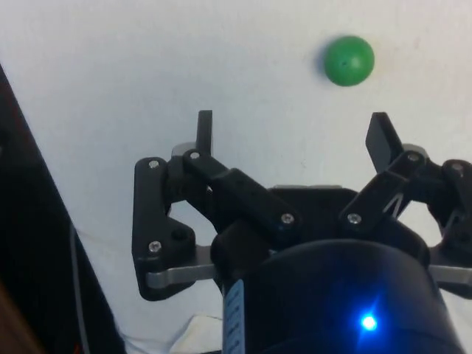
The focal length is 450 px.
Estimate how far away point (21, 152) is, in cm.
117.4
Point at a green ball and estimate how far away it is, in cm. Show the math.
Position in the image: (349, 59)
Edge pixels: (324, 61), (374, 61)
Size in pixels = 374 - 324 = 50 px
Physical size ~ 4.2 cm
Depth = focal length * physical size / size in pixels = 450 * 4.2 / 50 = 37.8 cm
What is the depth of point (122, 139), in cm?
50.6
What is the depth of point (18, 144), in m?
1.157
